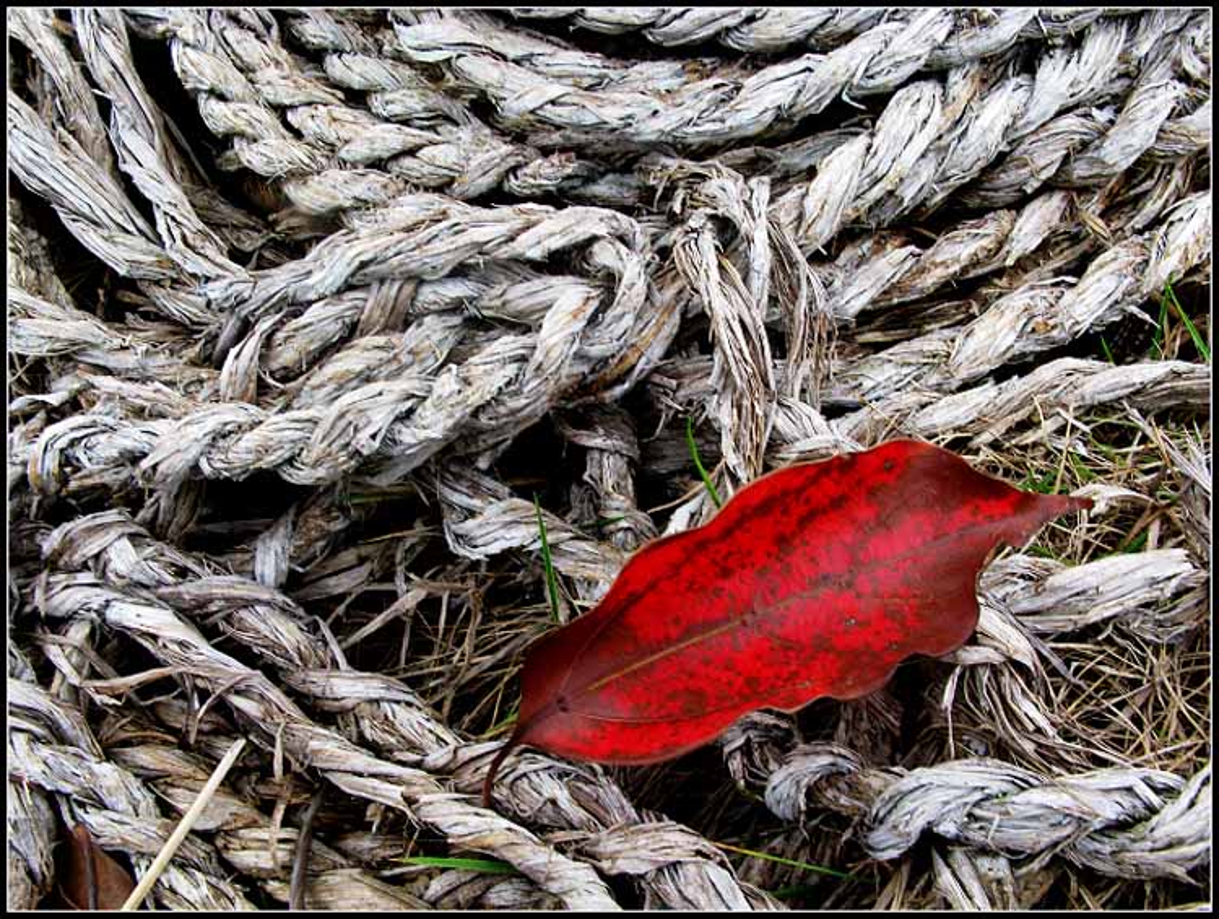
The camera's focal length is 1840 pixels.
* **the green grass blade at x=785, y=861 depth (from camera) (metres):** 0.307
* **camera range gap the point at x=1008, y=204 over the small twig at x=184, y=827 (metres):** 0.076
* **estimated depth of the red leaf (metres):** 0.298
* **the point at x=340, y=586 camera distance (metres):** 0.345
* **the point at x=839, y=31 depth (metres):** 0.361
